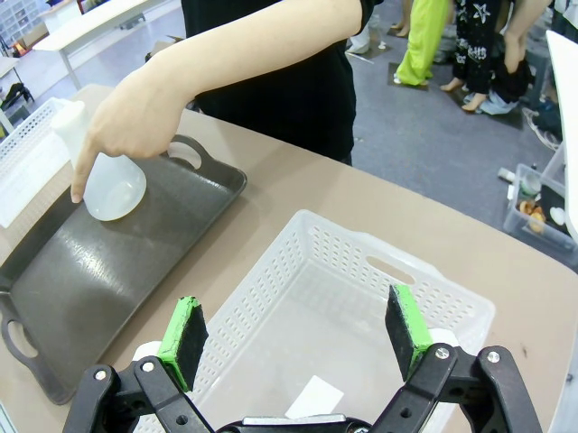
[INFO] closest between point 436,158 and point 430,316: point 430,316
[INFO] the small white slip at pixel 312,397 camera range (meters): 0.292
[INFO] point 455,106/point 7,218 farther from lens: point 455,106
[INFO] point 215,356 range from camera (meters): 0.295
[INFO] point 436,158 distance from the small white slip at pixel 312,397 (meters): 1.723
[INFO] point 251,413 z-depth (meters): 0.285
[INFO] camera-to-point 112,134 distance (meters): 0.275
